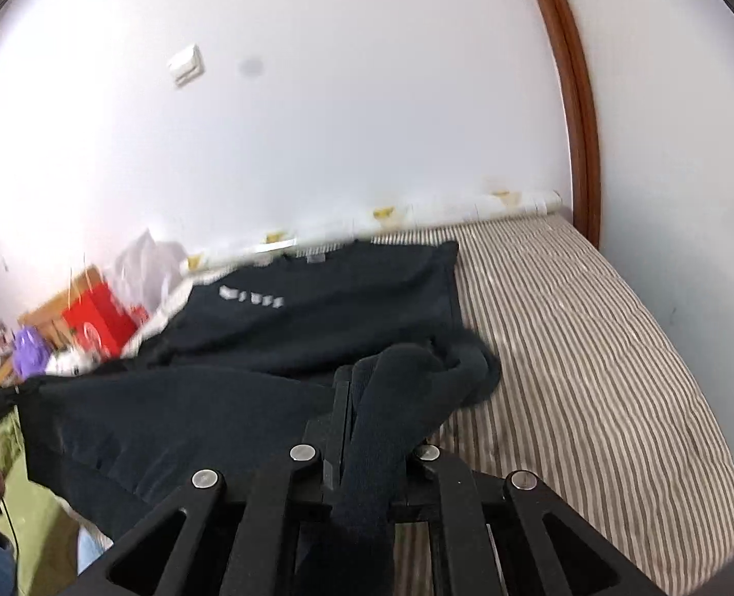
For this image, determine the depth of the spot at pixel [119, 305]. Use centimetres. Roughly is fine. approximately 72 centimetres
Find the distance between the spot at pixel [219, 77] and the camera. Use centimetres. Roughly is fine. approximately 51 centimetres
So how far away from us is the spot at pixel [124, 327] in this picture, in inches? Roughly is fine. approximately 28 inches
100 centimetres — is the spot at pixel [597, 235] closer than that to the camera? yep
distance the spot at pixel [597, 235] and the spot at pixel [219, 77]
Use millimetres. approximately 893 millimetres
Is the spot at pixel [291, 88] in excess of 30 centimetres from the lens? yep
